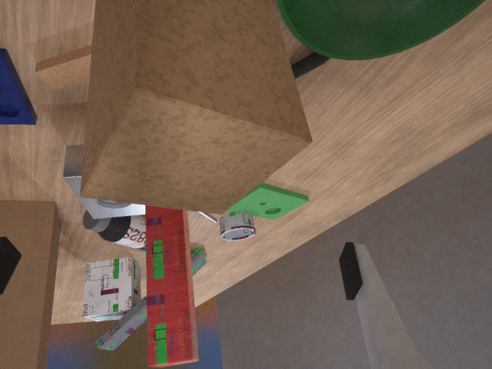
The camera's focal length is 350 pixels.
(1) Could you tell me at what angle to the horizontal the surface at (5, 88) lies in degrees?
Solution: 0
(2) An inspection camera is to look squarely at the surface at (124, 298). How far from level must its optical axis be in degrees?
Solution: 0
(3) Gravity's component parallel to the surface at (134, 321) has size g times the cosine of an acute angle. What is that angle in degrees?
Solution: 53
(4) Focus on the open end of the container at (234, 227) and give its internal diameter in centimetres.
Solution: 4
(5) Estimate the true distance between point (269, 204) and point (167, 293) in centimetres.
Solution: 22
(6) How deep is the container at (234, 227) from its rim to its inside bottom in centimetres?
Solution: 2
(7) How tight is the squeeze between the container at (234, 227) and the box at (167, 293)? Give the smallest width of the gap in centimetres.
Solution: 14
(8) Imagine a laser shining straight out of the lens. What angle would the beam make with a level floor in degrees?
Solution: 27
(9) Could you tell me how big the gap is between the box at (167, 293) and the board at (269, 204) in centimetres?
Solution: 10
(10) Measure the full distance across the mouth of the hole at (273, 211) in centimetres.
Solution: 2
